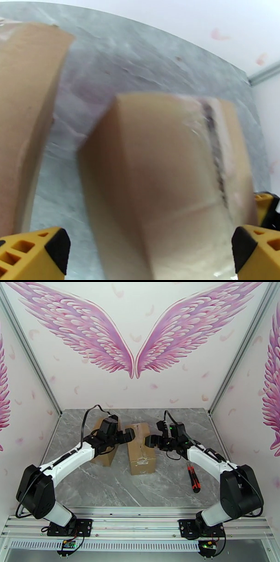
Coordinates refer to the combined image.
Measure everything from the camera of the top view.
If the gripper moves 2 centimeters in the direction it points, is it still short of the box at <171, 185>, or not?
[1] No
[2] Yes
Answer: [2]
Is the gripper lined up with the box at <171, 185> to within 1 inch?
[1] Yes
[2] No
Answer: [1]
